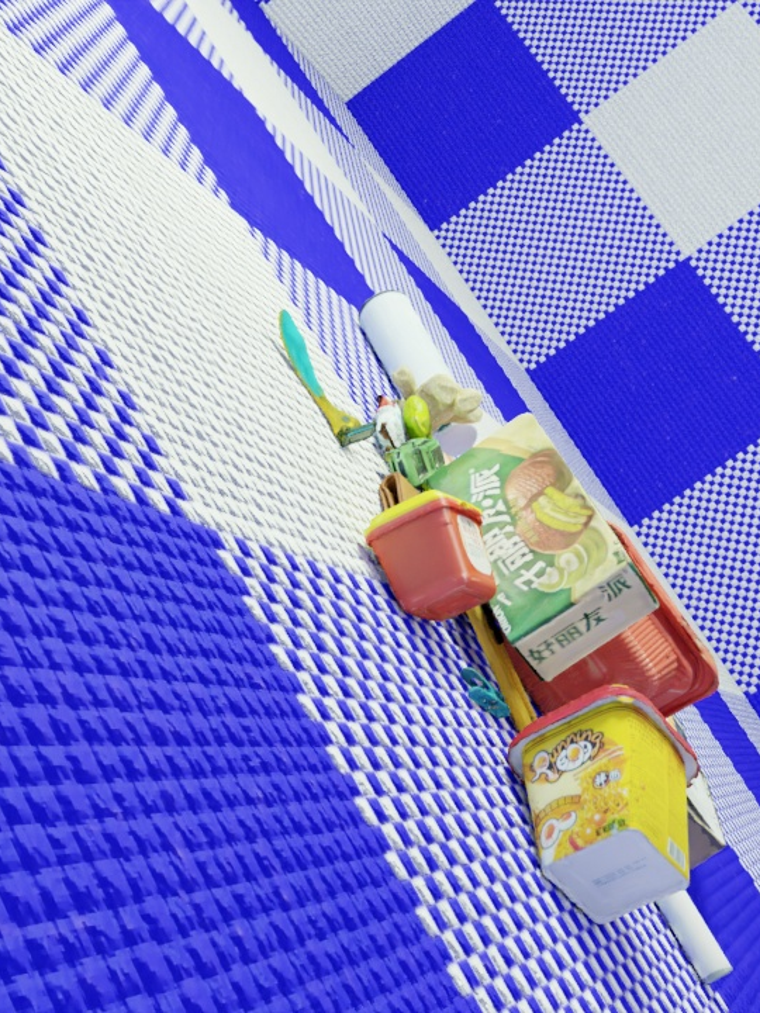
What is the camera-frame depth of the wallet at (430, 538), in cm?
109.6
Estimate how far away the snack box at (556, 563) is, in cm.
107.8
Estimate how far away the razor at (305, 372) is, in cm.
110.9
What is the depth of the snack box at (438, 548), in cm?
96.8
